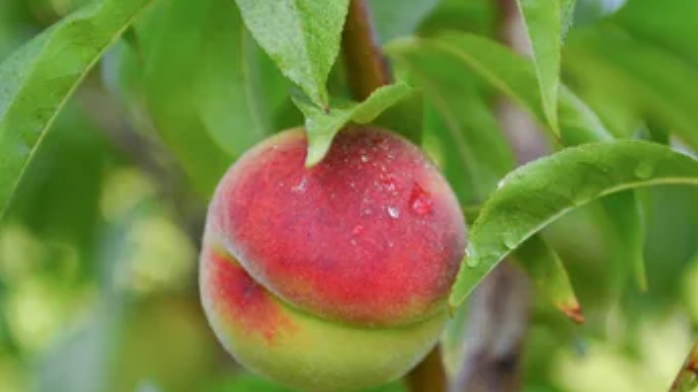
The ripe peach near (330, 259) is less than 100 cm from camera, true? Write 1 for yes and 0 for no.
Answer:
1
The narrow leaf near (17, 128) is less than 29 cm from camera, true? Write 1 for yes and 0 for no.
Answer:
0
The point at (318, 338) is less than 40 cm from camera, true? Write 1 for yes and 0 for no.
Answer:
0
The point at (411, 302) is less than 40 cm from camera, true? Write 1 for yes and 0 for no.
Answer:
0
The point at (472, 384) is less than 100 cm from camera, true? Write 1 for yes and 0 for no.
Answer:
1
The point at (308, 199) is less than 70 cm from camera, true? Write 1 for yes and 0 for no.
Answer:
1
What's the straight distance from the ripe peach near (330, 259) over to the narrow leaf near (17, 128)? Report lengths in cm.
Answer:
8 cm
